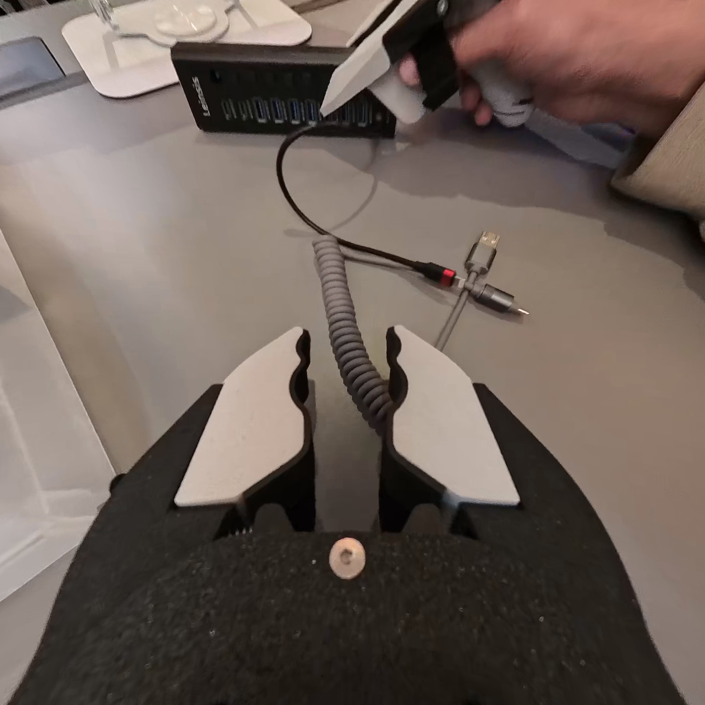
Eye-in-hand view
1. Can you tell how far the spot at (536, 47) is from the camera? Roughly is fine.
~0.17 meters
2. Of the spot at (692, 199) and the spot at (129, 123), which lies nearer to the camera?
The spot at (692, 199)
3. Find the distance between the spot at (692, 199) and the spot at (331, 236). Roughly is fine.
~0.23 meters
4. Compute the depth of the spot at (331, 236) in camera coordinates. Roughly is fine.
~0.20 meters
